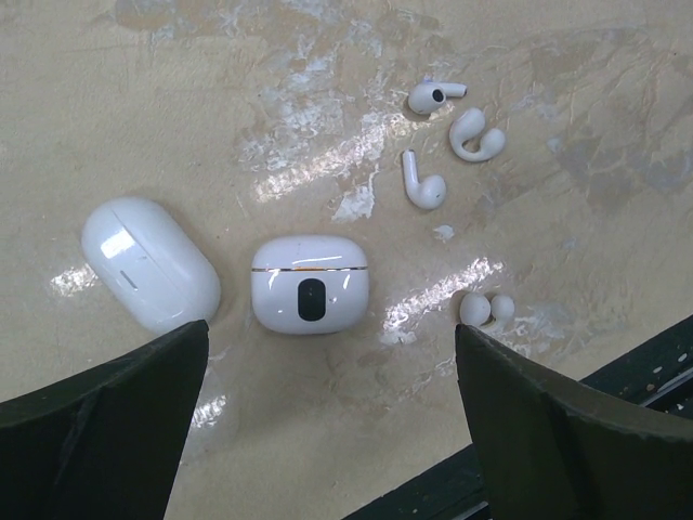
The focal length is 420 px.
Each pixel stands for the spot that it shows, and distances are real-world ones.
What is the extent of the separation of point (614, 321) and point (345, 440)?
16.0 centimetres

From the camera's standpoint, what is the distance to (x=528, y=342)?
0.225m

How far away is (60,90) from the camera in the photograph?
191mm

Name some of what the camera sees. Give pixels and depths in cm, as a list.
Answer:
- wireless bluetooth earbuds [423, 186]: 20.4 cm
- charging case [309, 284]: 18.5 cm

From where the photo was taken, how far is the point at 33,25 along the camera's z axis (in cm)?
18.8

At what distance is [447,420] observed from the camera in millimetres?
221

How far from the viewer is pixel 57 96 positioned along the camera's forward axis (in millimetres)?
191

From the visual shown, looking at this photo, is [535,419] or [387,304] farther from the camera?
[387,304]

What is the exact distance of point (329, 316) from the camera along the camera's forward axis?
187 millimetres

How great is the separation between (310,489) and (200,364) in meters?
0.111

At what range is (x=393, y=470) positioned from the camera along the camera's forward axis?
0.714ft

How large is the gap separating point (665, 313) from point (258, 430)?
232 millimetres

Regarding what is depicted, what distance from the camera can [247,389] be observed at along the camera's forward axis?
206mm

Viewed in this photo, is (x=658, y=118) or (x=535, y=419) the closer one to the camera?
(x=535, y=419)

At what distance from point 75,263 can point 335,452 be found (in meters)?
0.154

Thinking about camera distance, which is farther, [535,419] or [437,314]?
[437,314]

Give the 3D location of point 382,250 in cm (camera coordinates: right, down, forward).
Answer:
(1.5, -0.6, 21.3)

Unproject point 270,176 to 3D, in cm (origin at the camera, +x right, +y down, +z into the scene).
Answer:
(-4.0, -4.2, 20.4)
